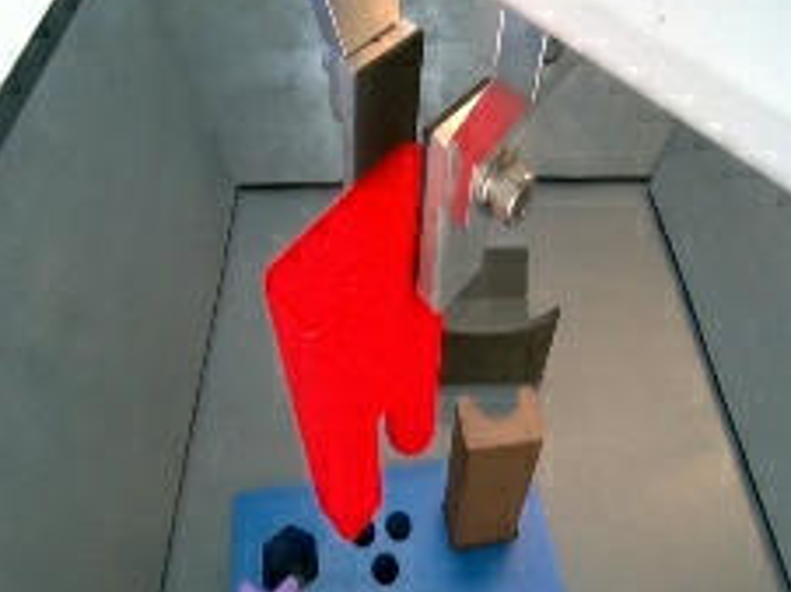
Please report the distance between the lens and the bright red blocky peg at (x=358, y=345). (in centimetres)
15.1 centimetres
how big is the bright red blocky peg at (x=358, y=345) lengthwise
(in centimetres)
9.9 centimetres
